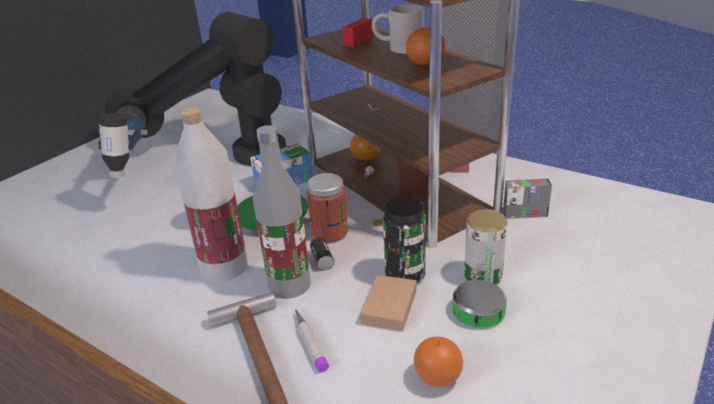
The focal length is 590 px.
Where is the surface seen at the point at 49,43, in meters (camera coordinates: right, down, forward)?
(-0.758, -0.389, 1.462)

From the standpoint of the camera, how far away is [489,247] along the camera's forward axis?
970 millimetres

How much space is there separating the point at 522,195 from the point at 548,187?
5.1 centimetres

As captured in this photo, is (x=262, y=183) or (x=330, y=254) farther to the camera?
(x=330, y=254)

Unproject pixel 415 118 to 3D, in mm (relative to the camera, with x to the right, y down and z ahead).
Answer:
(124, -177, 1252)

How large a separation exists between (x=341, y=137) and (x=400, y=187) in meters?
0.327

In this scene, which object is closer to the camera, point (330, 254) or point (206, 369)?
point (206, 369)

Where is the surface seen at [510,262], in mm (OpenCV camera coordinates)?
(277, 110, 1071)

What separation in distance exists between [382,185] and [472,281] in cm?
39.7

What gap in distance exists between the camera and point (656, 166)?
8.369 feet

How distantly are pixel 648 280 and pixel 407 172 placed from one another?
0.496 m

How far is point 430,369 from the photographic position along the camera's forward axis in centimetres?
80.8

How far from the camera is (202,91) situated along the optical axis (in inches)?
75.06

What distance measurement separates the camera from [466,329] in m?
0.936

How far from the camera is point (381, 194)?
1278 mm

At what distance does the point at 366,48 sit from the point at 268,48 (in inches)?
10.27

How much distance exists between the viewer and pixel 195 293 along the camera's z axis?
3.435 feet

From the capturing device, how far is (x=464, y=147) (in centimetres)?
112.5

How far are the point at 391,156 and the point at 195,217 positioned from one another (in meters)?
0.571

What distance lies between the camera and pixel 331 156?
4.734 feet

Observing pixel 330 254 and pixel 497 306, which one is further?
pixel 330 254
